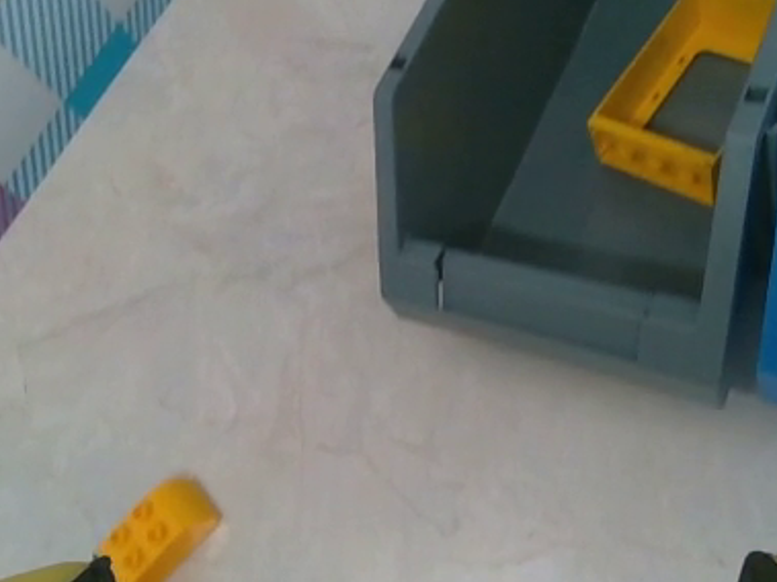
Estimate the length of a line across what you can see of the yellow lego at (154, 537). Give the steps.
True span: about 3.5 cm
Opposite edges: (129, 513), (181, 562)
Span in the image = sqrt((181 - 129)^2 + (562 - 513)^2) = 71 px
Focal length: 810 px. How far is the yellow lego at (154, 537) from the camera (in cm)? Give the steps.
Depth = focal length * true span / span in the image = 810 * 3.5 / 71 = 39.9 cm
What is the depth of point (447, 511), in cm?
35.7
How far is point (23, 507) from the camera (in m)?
0.458
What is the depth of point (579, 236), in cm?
39.3
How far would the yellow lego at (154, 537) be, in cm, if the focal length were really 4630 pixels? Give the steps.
Depth = focal length * true span / span in the image = 4630 * 3.5 / 71 = 228.2 cm
